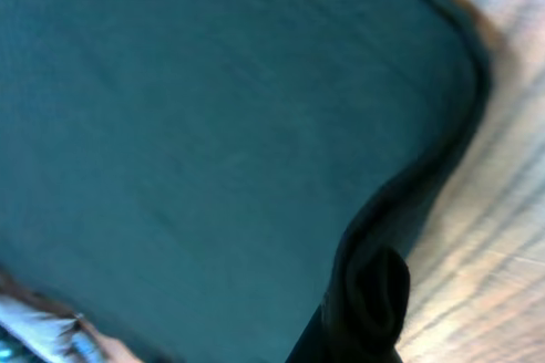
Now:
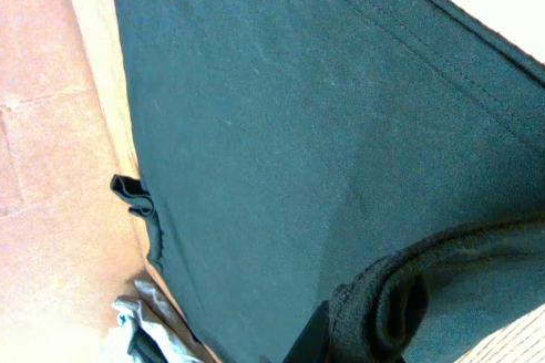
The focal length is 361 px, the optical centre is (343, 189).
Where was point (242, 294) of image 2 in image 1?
[45, 220]
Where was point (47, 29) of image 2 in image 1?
out of view
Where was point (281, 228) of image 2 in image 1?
[31, 111]
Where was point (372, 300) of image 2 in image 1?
on the gripper
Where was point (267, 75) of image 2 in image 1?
out of view
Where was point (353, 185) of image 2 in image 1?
[69, 11]
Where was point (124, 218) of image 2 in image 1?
out of view
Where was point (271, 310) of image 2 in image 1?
[80, 227]
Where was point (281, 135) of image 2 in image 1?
out of view
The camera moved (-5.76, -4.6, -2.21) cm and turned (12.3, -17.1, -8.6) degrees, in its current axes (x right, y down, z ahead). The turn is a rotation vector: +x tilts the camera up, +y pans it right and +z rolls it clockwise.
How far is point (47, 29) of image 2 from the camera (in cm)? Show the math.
In image 1: out of view, so can't triangulate
Estimated depth ≈ 39.6 cm
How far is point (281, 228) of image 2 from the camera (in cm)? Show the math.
In image 1: (31, 111)
Lens distortion: small
Corrected for the turn = (31, 111) rotated by (-12.3, 17.1, 8.6) degrees = (196, 167)
Parallax in x = 196 − 281 = -85 px
Pixels from centre = 196 − 343 = -147 px
Depth = (focal length × move right − pixels from centre × move ahead) ÷ parallax = (361 × (-5.76) − (-147) × (-2.21)) ÷ (-85) = (-2079.36 − 324.87) ÷ (-85) = -2404.23 ÷ (-85) = 28.3 cm
